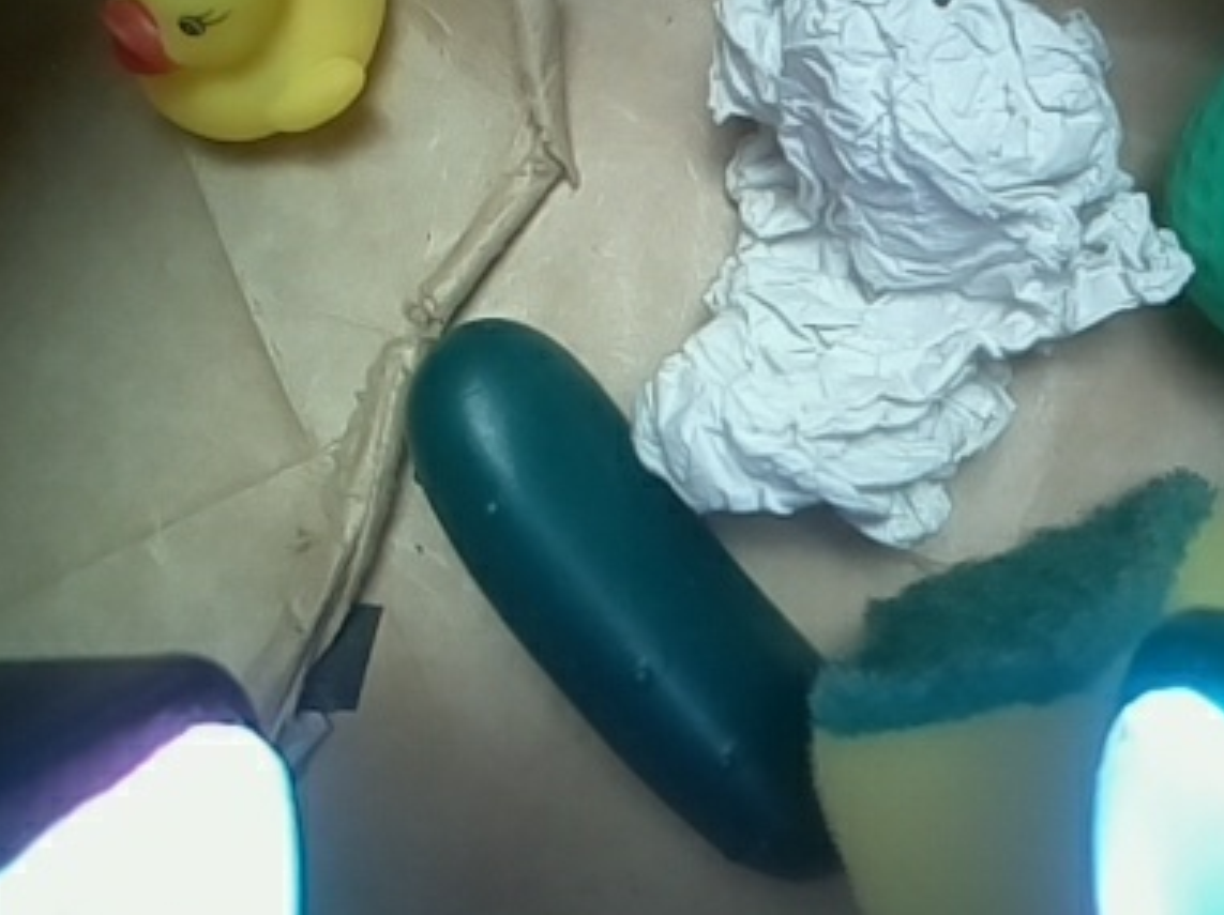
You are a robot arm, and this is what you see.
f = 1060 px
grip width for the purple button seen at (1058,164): Purple button not found.
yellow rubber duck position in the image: (255,24)
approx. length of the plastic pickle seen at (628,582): 7.0 cm.
